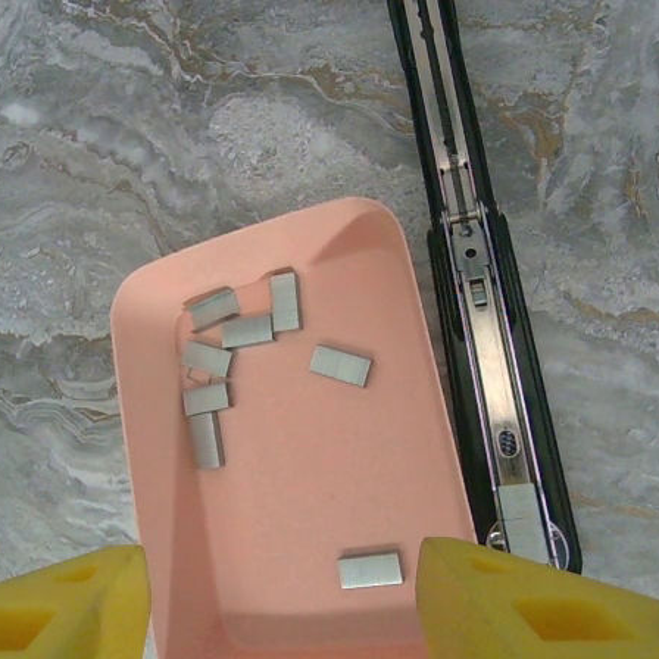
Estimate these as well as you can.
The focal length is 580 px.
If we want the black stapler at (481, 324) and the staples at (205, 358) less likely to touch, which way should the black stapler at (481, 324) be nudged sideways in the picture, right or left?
right
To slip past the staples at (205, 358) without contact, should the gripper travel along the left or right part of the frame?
right
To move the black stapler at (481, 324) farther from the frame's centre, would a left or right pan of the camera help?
left
